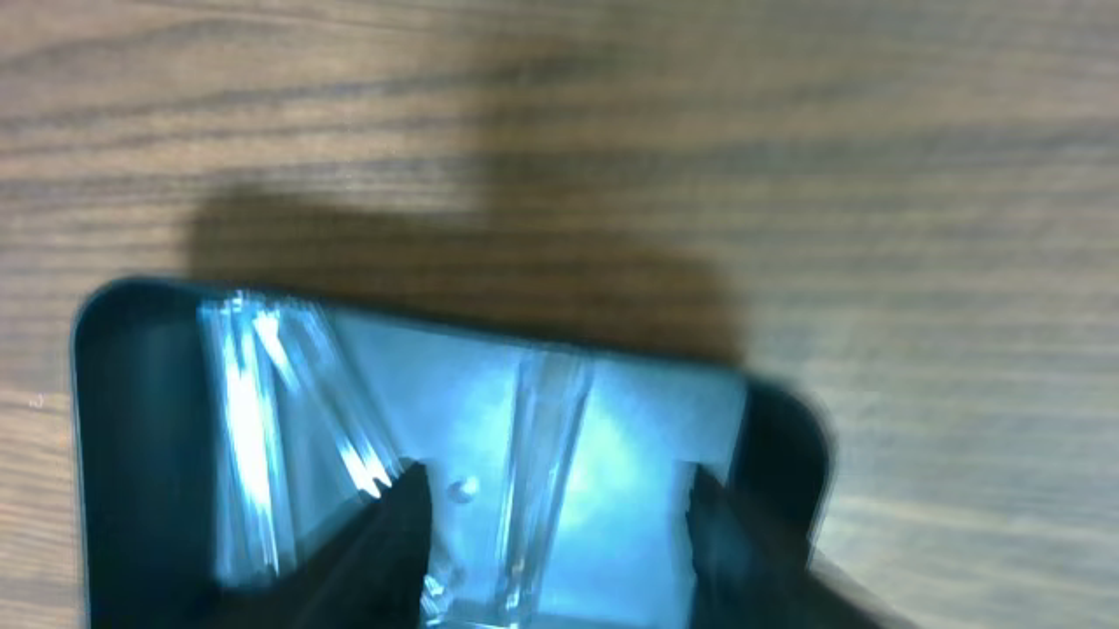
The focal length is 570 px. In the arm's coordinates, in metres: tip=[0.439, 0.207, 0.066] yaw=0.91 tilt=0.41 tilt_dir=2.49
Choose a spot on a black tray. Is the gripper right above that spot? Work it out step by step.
Black tray: pixel (105, 366)
Going straight down, the gripper lands at: (581, 367)
Offset right in the picture ≈ -0.123 m
Offset up in the picture ≈ 0.010 m
Picture right, in the arm's axes = (cos(yaw), sin(yaw)) = (cos(0.91), sin(0.91)) = (0.614, 0.790)
Picture up, in the arm's axes = (-sin(yaw), cos(yaw)) = (-0.790, 0.614)
Move = offset right × picture right + offset up × picture up = -0.123 × (0.614, 0.790) + 0.010 × (-0.790, 0.614) = (-0.083, -0.091) m
New position = tip + move = (0.439, 0.207) + (-0.083, -0.091) = (0.356, 0.116) m
Distance to move = √((-0.083)² + (-0.091)²) = 0.123 m
Lined up (within 0.02 m)? 0.123 ≥ 0.02, so no
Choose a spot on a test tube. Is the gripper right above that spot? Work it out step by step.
Test tube: pixel (537, 428)
Going straight down, the gripper lands at: (581, 367)
Offset right in the picture ≈ -0.014 m
Offset up in the picture ≈ -0.020 m
Picture right, in the arm's axes = (cos(yaw), sin(yaw)) = (cos(0.91), sin(0.91)) = (0.614, 0.790)
Picture up, in the arm's axes = (-sin(yaw), cos(yaw)) = (-0.790, 0.614)
Move = offset right × picture right + offset up × picture up = -0.014 × (0.614, 0.790) + (-0.020) × (-0.790, 0.614) = (0.007, -0.023) m
New position = tip + move = (0.439, 0.207) + (0.007, -0.023) = (0.446, 0.184) m
Distance to move = √(0.007² + (-0.023)²) = 0.024 m
Lined up (within 0.02 m)? 0.024 ≥ 0.02, so no
